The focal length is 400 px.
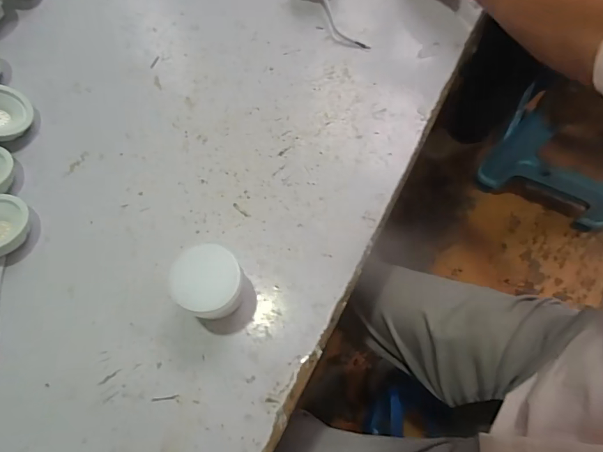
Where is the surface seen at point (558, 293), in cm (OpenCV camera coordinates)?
(70.1, 18.6, 112.4)

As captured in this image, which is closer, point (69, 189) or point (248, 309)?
point (248, 309)

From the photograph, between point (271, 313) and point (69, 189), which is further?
point (69, 189)

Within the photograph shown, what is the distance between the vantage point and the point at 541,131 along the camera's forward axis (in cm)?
99.9

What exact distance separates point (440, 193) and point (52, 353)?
1.12 metres

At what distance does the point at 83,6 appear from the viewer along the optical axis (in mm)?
553

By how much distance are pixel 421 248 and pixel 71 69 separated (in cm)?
97.9

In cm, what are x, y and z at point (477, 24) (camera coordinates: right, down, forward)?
(21.4, -24.6, 49.9)

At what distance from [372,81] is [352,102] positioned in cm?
3.9

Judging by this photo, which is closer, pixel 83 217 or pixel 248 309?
pixel 248 309

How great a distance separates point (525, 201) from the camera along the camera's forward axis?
3.958 feet

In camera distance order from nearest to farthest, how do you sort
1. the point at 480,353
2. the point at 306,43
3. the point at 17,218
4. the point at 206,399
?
the point at 206,399 < the point at 17,218 < the point at 480,353 < the point at 306,43

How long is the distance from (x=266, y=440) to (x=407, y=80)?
1.368ft

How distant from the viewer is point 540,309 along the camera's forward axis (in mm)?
481

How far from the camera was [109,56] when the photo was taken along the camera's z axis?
518 millimetres

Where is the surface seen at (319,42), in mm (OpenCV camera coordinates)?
(22, -234, 515)

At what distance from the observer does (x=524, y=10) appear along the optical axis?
42.9 cm

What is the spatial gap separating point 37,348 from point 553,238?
4.103 ft

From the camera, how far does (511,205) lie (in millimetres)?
1213

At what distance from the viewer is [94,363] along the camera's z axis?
381 millimetres

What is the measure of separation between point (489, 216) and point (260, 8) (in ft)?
3.11

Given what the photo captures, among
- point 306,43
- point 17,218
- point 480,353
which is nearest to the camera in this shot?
point 17,218

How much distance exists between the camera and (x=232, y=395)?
36.8 cm
